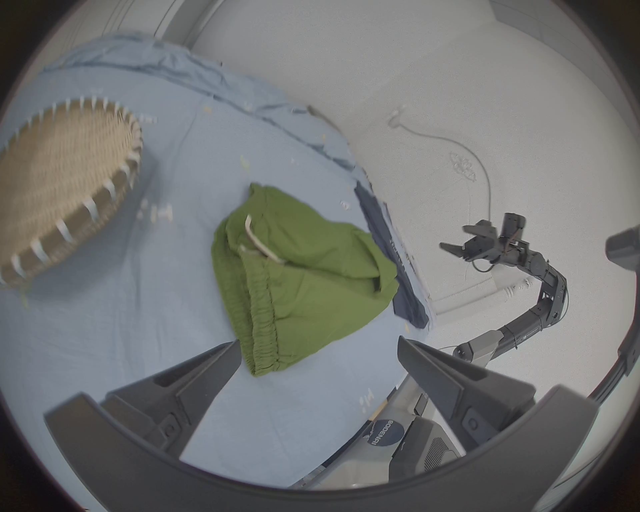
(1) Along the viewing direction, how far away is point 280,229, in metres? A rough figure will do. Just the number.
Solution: 0.26
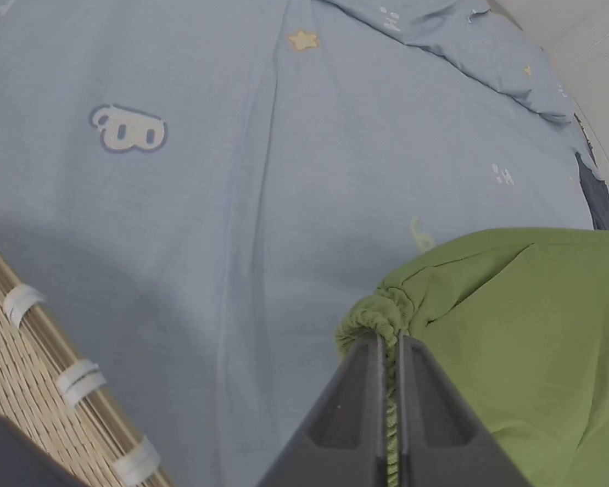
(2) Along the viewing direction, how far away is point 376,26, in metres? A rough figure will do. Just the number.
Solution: 0.31
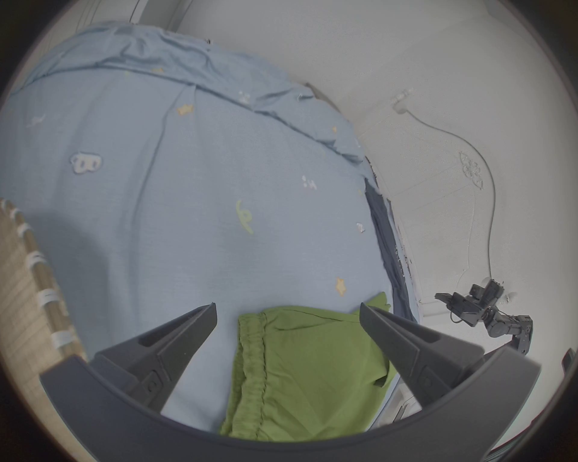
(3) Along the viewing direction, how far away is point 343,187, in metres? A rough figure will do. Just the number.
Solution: 0.49
